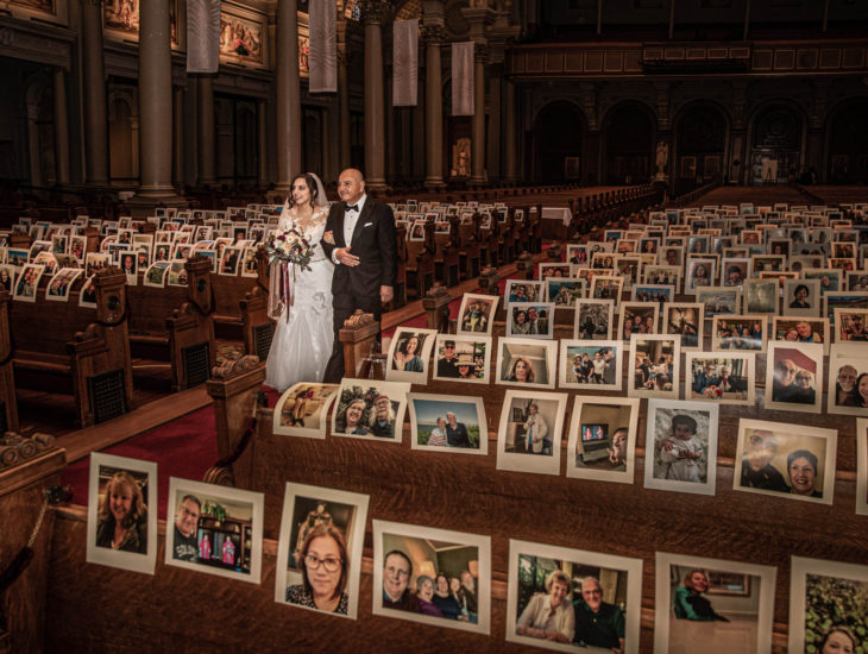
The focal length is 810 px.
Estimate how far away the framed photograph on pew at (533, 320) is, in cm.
492.6
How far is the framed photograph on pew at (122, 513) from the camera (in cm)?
251.8
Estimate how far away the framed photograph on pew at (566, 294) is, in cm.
617.2
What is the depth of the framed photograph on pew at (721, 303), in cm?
558.2
